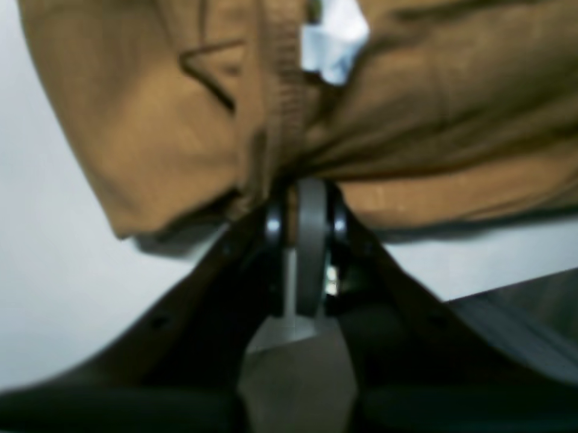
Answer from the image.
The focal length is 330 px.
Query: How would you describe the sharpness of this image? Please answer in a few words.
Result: Rather blurry and low in detail.
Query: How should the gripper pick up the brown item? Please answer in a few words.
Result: Pinch a fold and lift gently.
Query: Is the gap between the camera and the white label at pixel (x=335, y=42) smaller than 200 millimeters?
Result: yep
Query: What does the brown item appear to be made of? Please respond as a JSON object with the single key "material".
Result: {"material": "fabric"}
